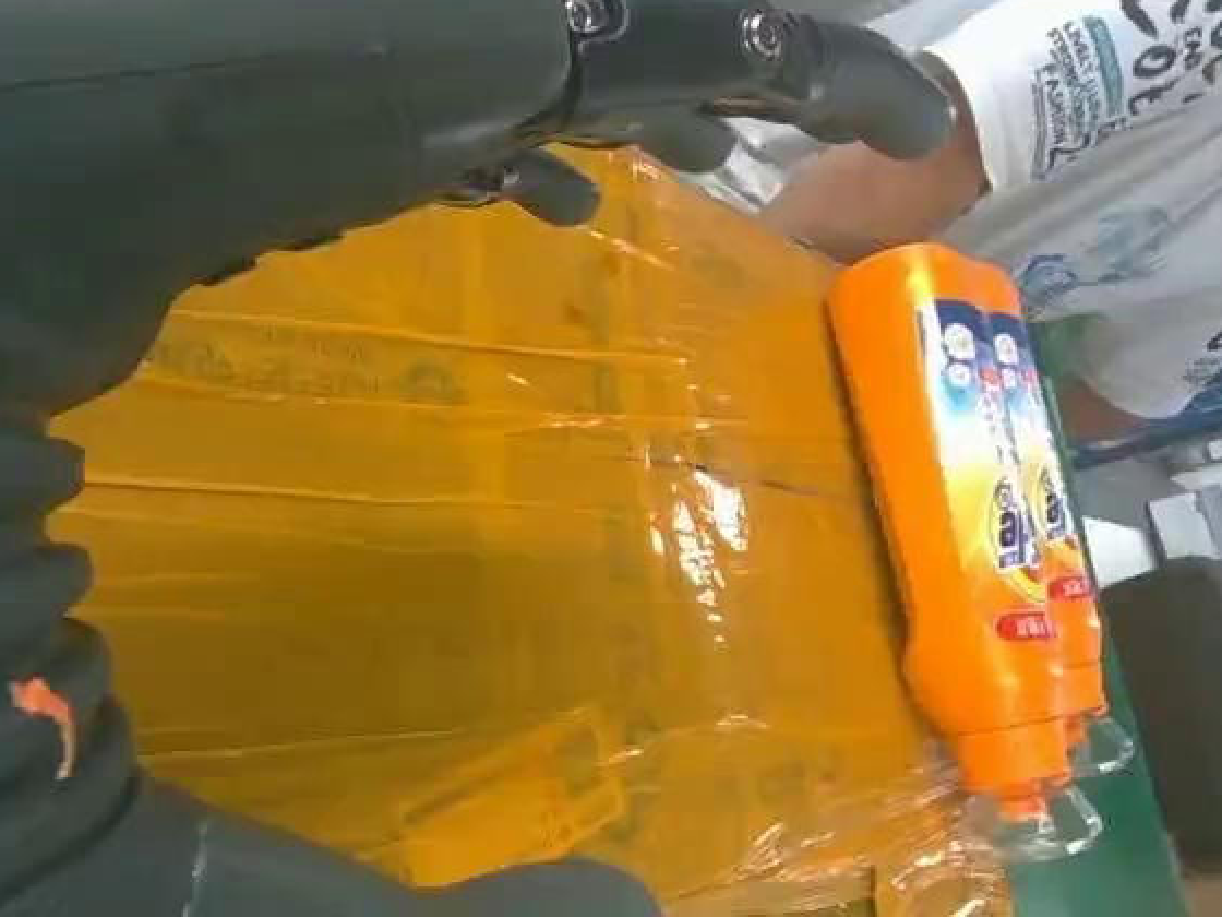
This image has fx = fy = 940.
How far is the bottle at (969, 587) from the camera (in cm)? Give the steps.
Real size ≈ 28.1 cm
Endpoints: (899, 250), (1018, 823)
Size in pixels = sqrt((1018 - 899)^2 + (823 - 250)^2) = 585 px
Depth = focal length * real size / size in pixels = 940 * 28.1 / 585 = 45.2 cm
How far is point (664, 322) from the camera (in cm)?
39.0
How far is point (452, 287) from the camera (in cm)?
29.7
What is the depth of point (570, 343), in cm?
33.5
